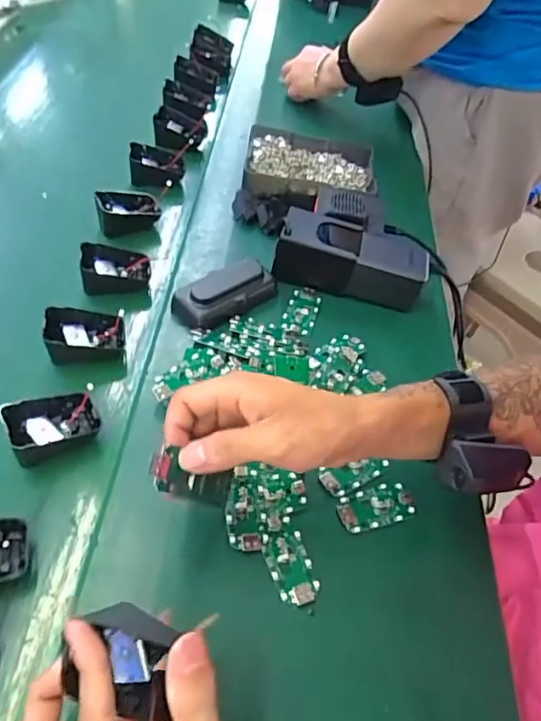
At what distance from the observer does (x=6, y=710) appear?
32.5 cm

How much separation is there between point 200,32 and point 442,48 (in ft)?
1.420

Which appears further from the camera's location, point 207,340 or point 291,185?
point 291,185

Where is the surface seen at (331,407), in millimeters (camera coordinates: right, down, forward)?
(38, 30, 337)

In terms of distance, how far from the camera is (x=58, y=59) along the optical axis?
1.167m

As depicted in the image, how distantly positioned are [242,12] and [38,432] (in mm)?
1067

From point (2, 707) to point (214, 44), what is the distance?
3.092 ft

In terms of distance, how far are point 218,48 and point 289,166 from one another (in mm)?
367

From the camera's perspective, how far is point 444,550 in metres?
0.418

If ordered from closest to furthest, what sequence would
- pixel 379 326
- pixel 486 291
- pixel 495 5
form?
pixel 379 326 < pixel 495 5 < pixel 486 291

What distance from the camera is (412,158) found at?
0.858 meters

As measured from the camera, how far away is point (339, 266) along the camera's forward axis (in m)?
0.549

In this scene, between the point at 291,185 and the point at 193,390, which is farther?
the point at 291,185

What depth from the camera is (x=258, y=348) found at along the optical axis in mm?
496

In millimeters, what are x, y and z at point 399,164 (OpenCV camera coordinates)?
(205, -311, 856)

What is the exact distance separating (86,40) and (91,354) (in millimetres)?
1028

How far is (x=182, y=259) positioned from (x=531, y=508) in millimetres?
420

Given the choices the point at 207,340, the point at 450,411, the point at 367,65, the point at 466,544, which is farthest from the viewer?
the point at 367,65

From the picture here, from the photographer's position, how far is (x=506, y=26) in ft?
2.173

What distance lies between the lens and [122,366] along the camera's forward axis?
0.505m

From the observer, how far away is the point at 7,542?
1.229 feet

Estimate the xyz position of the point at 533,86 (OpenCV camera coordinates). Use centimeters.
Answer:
(34.8, -36.2, 71.2)

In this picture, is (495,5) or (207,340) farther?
(495,5)
